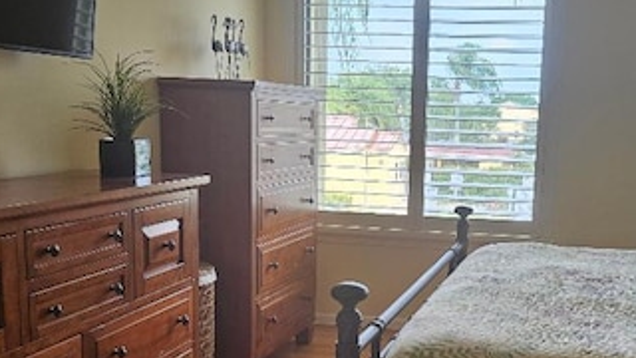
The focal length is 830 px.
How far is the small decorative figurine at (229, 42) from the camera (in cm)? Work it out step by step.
Edges: (229, 15), (229, 79)
Physical size ~ 35.5 cm
Size in the image = 79 - 15 = 64 px
Depth = focal length * physical size / size in the image = 830 * 35.5 / 64 = 460.4 cm
